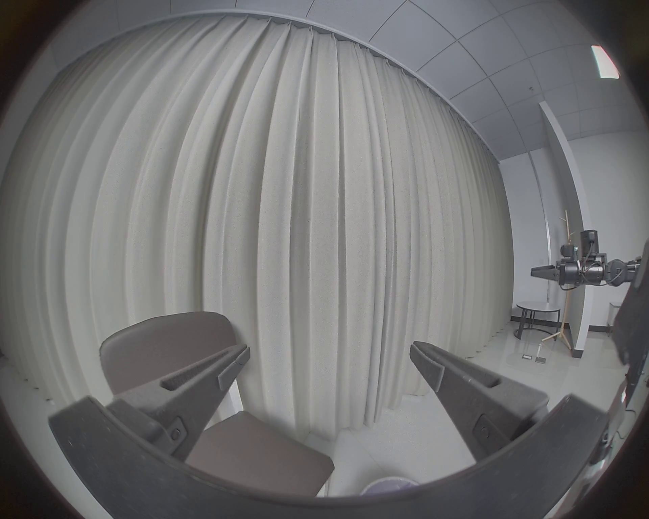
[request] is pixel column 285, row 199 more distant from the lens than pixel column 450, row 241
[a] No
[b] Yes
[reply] a
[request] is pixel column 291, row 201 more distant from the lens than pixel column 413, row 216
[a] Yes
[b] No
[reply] b
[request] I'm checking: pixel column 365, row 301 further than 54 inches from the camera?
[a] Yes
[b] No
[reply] b
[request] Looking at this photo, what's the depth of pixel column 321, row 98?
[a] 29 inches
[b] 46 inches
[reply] a
